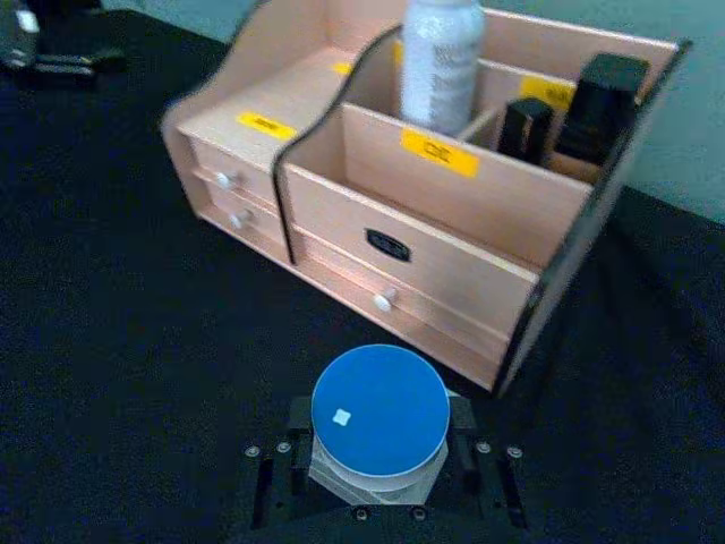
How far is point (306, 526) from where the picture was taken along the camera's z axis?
0.10 metres

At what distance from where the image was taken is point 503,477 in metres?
0.13

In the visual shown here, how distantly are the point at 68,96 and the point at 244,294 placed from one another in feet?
1.39

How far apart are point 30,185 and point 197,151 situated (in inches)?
8.39

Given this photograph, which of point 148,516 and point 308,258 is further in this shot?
point 308,258

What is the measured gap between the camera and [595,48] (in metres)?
0.27

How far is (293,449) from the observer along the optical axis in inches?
5.44

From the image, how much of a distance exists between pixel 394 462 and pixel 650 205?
13.17 inches

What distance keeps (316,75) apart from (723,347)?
0.34 m

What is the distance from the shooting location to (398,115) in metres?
0.34

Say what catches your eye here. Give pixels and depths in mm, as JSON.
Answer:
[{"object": "jar", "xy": [378, 411], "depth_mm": 148}]

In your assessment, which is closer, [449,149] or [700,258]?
[449,149]

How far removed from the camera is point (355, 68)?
0.938 ft

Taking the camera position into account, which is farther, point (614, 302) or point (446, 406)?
point (614, 302)

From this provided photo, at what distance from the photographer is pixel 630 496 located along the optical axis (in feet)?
0.72

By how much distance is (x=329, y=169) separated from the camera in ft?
1.00

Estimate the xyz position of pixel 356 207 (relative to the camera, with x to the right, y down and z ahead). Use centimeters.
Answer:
(-0.2, -3.5, 24.7)

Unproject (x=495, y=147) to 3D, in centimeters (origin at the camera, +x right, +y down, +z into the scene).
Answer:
(9.0, -8.2, 29.5)
